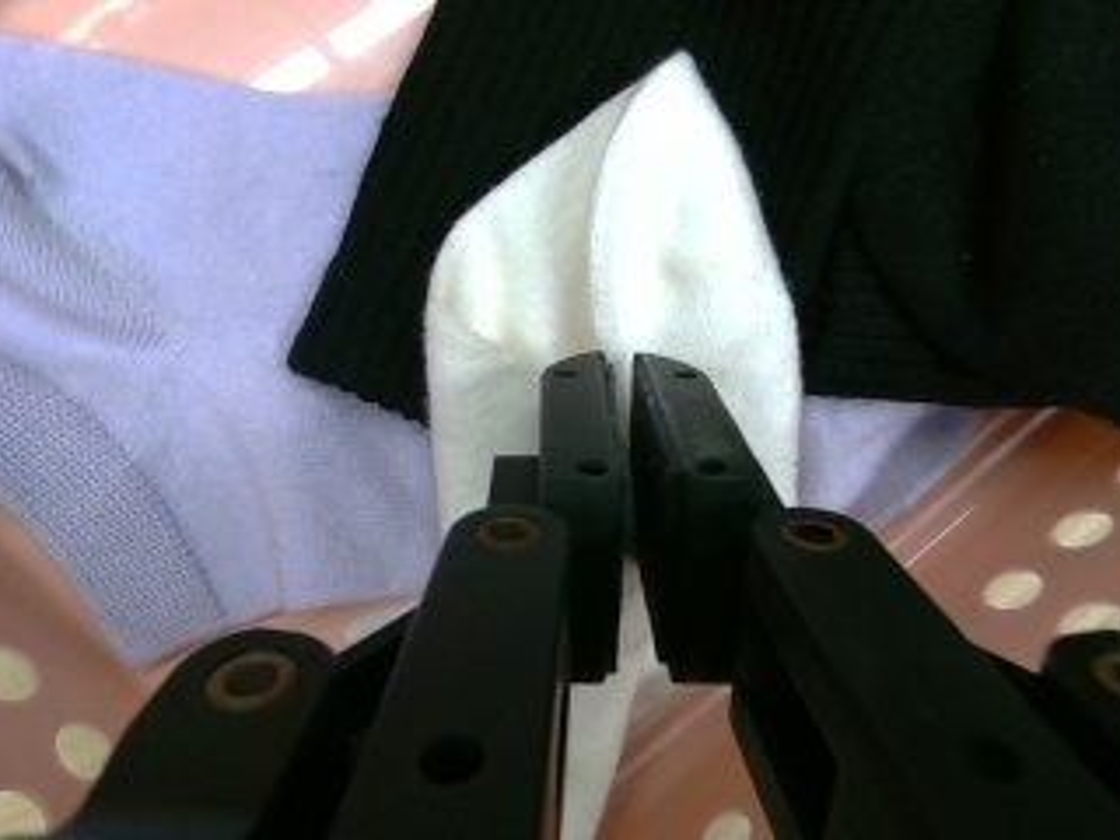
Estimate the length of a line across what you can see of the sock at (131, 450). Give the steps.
True size ≈ 9.2 cm
Endpoints: (131, 64), (131, 659)
Size in pixels = 659 - 64 = 595 px
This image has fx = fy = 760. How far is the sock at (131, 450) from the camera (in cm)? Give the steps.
Distance = focal length * true size / size in pixels = 760 * 9.2 / 595 = 11.8 cm
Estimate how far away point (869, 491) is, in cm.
13.2
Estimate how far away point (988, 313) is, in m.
0.110
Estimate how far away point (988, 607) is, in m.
0.123
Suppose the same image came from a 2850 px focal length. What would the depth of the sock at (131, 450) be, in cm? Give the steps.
Distance = focal length * true size / size in pixels = 2850 * 9.2 / 595 = 44.1 cm
